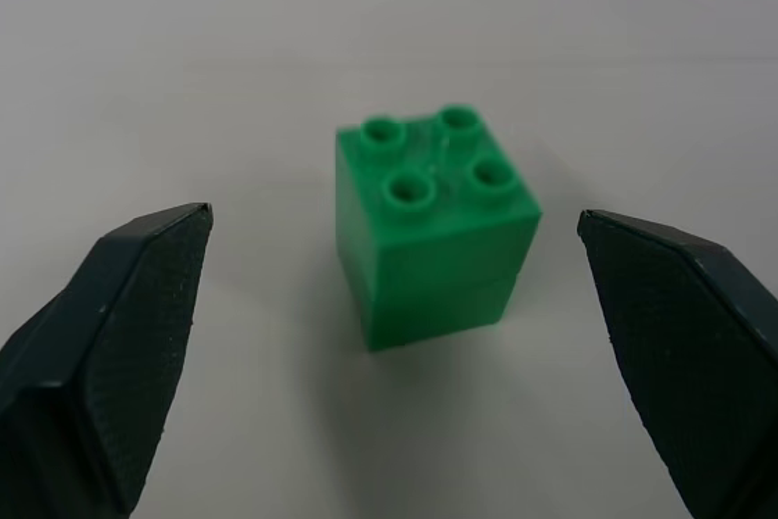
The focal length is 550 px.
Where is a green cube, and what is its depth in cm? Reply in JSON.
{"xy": [431, 219], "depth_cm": 11.0}
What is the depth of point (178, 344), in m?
0.082
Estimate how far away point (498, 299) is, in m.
0.125
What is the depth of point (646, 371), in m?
0.079
